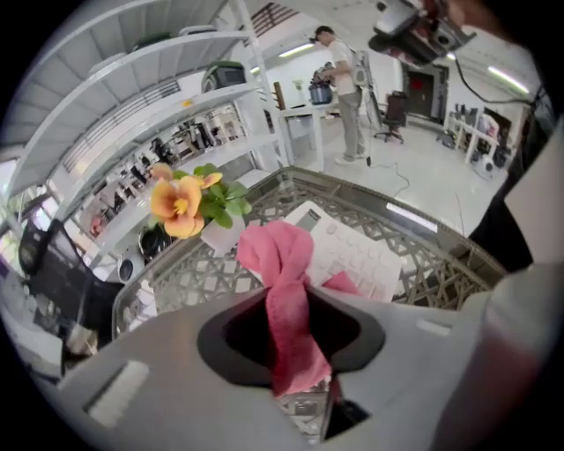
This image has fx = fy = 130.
Prompt: Which is farther away in this picture, point (378, 200) or point (248, 287)? Use a full sentence.
Response: Between point (248, 287) and point (378, 200), the one that lies farther from the camera is point (378, 200).

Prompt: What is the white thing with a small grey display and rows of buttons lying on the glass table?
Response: A calculator

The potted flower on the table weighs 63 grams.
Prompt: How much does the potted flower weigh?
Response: The potted flower weighs 63 grams.

Prompt: Let me know the depth of the flat white plastic calculator @ (354, 252). Report lengths in cm. Roughly is fine. Use a full sentence.
Response: The flat white plastic calculator @ (354, 252) sits 14 centimetres from the camera.

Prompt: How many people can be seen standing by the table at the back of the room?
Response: One

Prompt: Can you estimate how far the crumpled pink fabric cloth @ (277, 255) is from the flat white plastic calculator @ (354, 252), in cm? Roughly is fine. Use a full sentence.
Response: Between the flat white plastic calculator @ (354, 252) and the crumpled pink fabric cloth @ (277, 255), the distance is 9 centimetres.

Prompt: Estimate how far from the lens the crumpled pink fabric cloth @ (277, 255) is. Report lengths in cm. Roughly is fine. Use a full sentence.
Response: The crumpled pink fabric cloth @ (277, 255) sits 12 centimetres from the camera.

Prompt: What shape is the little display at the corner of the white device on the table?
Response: Rectangular

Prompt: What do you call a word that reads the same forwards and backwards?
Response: A palindrome

